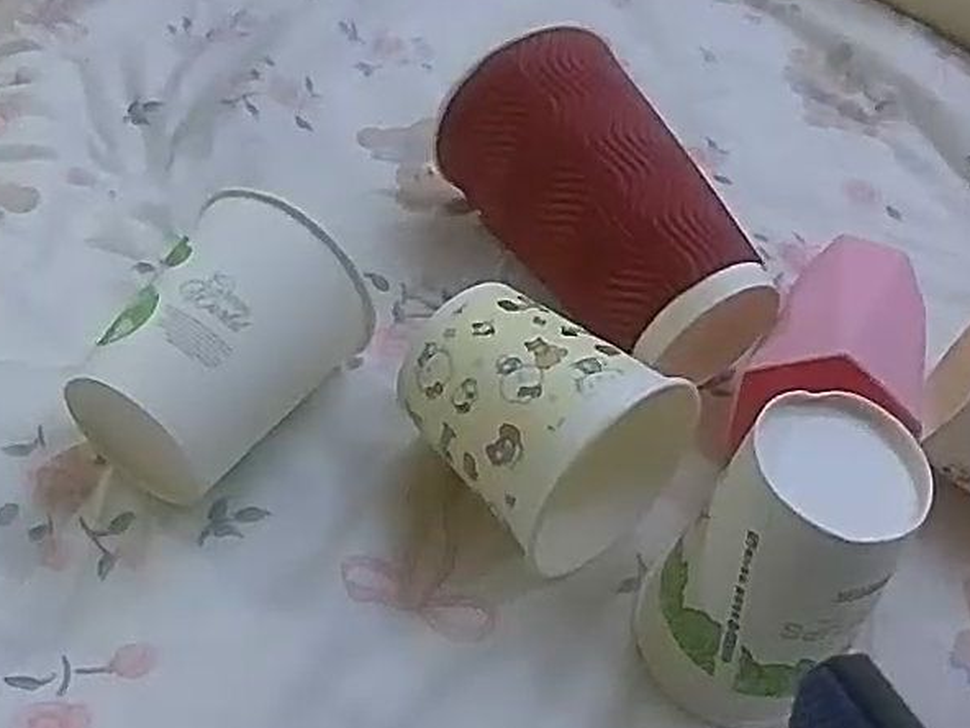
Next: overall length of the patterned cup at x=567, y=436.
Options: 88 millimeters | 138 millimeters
88 millimeters
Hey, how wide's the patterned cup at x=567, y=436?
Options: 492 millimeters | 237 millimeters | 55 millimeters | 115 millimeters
55 millimeters
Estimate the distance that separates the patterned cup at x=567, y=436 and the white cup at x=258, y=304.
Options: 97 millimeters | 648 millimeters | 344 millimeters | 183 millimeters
97 millimeters
